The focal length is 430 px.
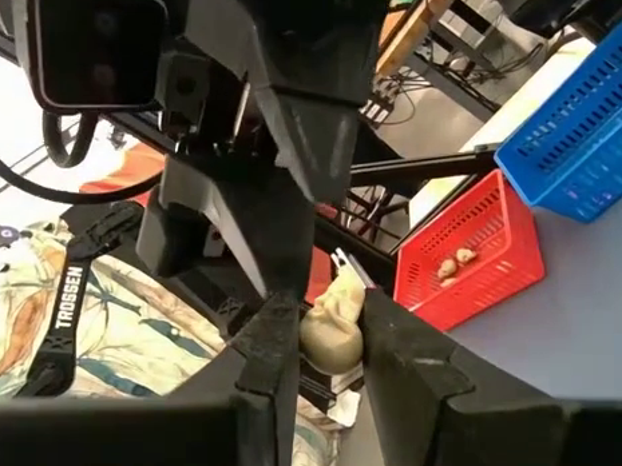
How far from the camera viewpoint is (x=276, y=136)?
115 mm

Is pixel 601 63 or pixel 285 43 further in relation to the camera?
pixel 601 63

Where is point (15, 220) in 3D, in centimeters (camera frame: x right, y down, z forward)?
(-167.0, -6.8, 235.5)

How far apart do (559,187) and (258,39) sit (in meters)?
0.320

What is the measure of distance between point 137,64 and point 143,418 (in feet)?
0.530

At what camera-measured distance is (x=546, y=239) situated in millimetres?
411

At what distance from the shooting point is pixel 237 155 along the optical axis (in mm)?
177

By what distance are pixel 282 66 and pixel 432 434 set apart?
0.099 metres

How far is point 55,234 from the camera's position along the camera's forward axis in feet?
7.686

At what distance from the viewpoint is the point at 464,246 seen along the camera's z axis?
524mm

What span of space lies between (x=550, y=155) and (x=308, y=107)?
16.49 inches

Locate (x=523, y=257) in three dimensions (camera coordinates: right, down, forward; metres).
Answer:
(0.184, 0.021, 0.385)

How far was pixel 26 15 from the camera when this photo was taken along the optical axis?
134 mm

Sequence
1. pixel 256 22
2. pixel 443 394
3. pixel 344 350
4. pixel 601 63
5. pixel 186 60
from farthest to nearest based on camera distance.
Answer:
1. pixel 601 63
2. pixel 186 60
3. pixel 256 22
4. pixel 344 350
5. pixel 443 394

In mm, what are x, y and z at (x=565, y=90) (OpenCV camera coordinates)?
(248, -140, 434)

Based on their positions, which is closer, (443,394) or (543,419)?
(543,419)

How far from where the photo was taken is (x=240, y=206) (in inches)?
5.84

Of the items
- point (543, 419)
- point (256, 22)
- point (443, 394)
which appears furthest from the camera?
point (256, 22)

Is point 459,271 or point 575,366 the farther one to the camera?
point 459,271

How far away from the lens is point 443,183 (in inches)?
26.29

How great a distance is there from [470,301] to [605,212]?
13.8 centimetres

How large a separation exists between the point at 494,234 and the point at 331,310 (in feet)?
1.429

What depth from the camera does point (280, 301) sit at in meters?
0.091
